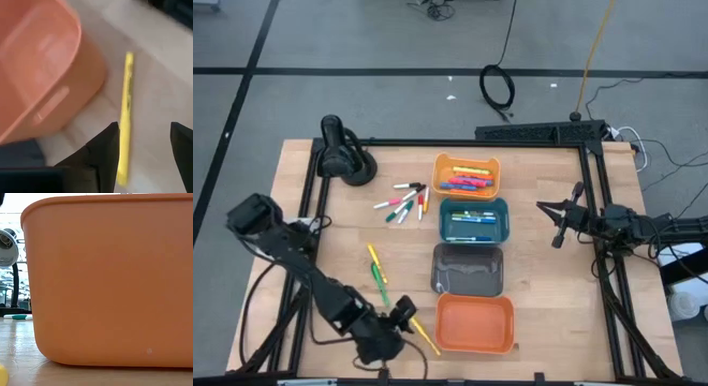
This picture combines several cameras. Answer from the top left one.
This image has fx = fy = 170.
**If you stretched a string from the yellow marker at column 126, row 107 straight to the orange bin at column 25, row 69, how long would it be?
A. 6.7 inches
B. 4.4 inches
C. 15.4 inches
D. 10.2 inches**
A. 6.7 inches

**camera distance: the point at column 21, row 73 less than the yellow marker at column 126, row 107?
A. No
B. Yes**
A. No

**What is the depth value of the point at column 16, row 46?
A. 5.8 inches
B. 11.6 inches
C. 23.1 inches**
B. 11.6 inches

**In this image, is the orange bin at column 25, row 69 over 20 inches away from the camera?
A. No
B. Yes**
A. No

**which is deeper the point at column 26, row 147 or the point at column 132, row 9
A. the point at column 132, row 9
B. the point at column 26, row 147**
B. the point at column 26, row 147

